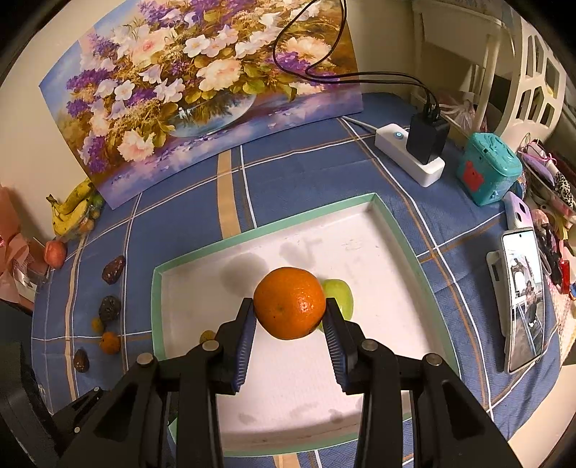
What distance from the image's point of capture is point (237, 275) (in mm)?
254

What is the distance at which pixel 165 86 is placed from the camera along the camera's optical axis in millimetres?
258

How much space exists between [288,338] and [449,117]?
1.692 ft

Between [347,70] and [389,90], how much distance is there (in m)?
0.189

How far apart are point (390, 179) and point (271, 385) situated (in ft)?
0.968

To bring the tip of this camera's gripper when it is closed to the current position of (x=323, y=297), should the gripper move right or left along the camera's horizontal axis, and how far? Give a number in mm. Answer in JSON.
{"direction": "right", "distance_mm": 18}

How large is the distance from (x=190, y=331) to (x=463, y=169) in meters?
0.433

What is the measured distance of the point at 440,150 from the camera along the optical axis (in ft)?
0.747

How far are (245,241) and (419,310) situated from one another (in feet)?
0.685

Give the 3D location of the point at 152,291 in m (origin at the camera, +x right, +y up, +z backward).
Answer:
(-0.167, -0.056, -0.235)

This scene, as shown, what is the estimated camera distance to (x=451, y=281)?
0.648 ft

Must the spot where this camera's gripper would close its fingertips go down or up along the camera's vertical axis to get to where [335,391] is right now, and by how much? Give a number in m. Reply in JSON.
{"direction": "down", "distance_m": 0.102}

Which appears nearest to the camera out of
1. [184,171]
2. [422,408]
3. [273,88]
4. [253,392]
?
[422,408]

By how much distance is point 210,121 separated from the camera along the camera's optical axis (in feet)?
1.080

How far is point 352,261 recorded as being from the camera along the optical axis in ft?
0.768

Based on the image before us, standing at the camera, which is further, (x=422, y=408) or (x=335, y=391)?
(x=335, y=391)

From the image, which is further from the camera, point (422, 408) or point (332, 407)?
point (332, 407)

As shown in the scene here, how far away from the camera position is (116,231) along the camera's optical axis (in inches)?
13.86

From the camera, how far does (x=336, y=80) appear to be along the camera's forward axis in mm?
308

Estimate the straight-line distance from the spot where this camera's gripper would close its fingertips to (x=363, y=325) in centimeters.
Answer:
11.1

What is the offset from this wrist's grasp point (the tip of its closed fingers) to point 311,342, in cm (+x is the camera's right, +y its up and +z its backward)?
(2.4, -5.8, -7.4)

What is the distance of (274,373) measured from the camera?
0.642ft

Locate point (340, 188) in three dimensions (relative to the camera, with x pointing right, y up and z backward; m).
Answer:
(0.072, 0.078, -0.282)

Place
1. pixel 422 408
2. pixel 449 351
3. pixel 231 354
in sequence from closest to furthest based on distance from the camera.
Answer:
1. pixel 422 408
2. pixel 231 354
3. pixel 449 351

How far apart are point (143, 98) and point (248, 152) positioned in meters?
0.230

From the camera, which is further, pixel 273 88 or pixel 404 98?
pixel 404 98

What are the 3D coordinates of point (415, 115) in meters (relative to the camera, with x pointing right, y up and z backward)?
(0.160, 0.163, -0.204)
